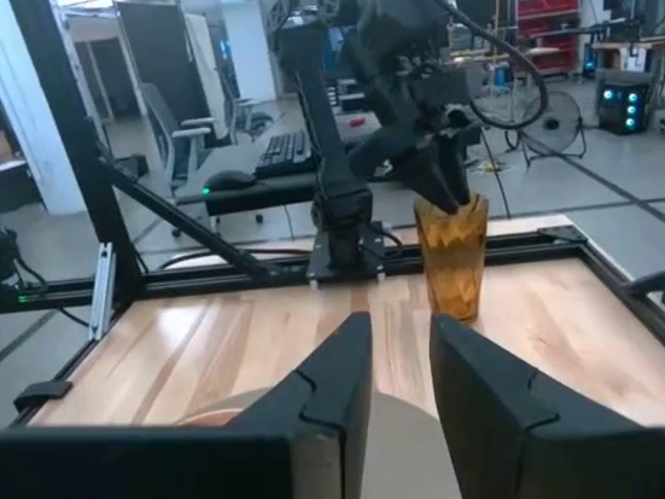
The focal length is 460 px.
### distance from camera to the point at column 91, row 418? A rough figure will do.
About 52 centimeters

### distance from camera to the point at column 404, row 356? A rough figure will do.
About 54 centimeters

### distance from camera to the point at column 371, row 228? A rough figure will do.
About 76 centimeters

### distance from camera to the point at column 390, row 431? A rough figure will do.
About 44 centimeters

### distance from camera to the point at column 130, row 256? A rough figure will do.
About 74 centimeters

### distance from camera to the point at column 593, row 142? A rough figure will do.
About 434 centimeters

